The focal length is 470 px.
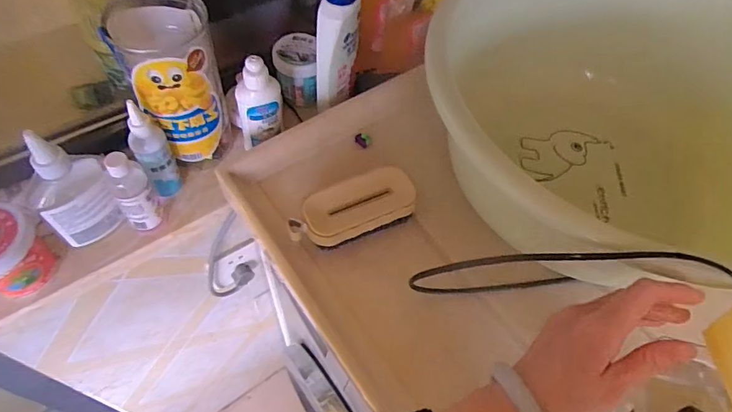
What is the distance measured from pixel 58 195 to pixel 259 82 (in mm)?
240

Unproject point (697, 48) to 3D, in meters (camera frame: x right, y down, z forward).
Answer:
(0.370, -0.176, 0.536)

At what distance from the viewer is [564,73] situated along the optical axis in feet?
1.83

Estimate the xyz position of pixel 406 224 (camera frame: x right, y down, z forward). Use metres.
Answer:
(0.044, 0.020, 0.513)

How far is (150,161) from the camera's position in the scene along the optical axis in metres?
0.52

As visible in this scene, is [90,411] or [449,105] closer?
[449,105]

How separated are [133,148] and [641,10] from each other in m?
0.58

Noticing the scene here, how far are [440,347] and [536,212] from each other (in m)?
0.17

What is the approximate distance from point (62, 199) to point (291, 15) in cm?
41.0

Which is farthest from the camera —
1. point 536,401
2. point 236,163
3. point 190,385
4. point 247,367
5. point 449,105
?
point 247,367

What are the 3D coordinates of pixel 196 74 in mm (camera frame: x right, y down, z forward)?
(-179, -139, 486)

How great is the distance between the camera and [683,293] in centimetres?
31.0

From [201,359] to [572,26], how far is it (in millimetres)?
821

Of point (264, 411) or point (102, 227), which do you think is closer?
point (102, 227)

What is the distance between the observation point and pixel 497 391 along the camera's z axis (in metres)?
0.31

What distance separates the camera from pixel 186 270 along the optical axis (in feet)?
2.12

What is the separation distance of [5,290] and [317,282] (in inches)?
12.31

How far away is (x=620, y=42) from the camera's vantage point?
0.54 metres

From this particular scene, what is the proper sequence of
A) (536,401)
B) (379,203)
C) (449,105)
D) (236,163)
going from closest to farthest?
(536,401)
(449,105)
(379,203)
(236,163)

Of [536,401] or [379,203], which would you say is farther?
[379,203]

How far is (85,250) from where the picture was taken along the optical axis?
1.769ft

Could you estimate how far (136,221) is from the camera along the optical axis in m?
0.53

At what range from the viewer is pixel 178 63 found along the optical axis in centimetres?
46.4
